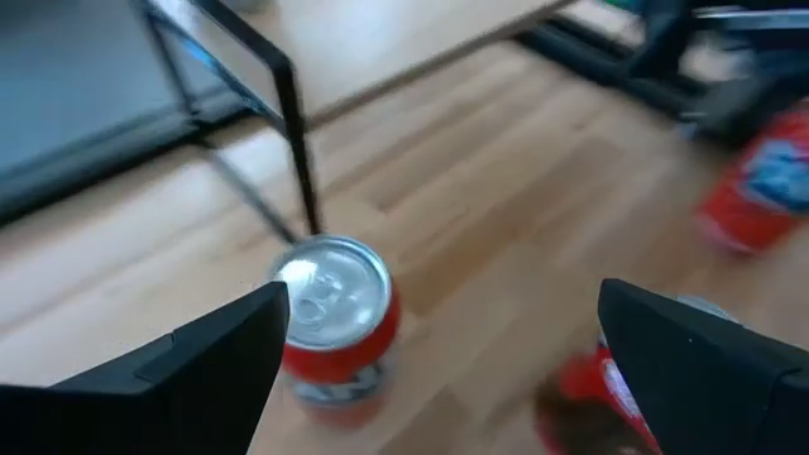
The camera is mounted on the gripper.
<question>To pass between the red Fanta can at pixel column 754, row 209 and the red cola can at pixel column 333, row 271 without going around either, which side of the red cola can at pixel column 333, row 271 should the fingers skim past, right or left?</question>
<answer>right</answer>
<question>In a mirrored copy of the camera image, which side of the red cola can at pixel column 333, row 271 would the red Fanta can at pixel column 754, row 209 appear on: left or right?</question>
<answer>left</answer>
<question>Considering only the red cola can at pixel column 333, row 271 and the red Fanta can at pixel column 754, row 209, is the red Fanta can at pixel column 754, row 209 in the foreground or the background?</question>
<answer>the background</answer>
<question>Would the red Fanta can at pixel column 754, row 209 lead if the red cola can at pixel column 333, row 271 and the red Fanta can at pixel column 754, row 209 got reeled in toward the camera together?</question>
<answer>no</answer>
